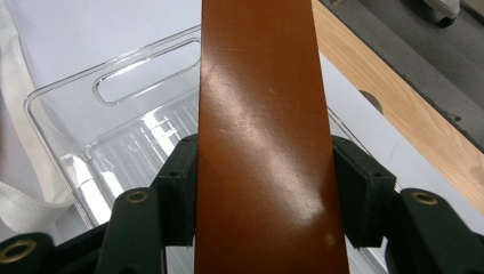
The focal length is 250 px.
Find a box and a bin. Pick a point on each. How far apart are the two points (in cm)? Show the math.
Box: at (265, 142), depth ≈ 8.7 cm
Bin: at (113, 137), depth ≈ 20.9 cm
Difference across the image ≈ 11.6 cm
Depth difference = 20.9 - 8.7 = 12.2 cm
Distance = √(difference across the image² + depth difference²) = √(11.6² + 12.2²) = 16.8 cm
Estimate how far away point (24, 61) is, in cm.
22.2
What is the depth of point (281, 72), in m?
0.094
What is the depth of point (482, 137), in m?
1.108
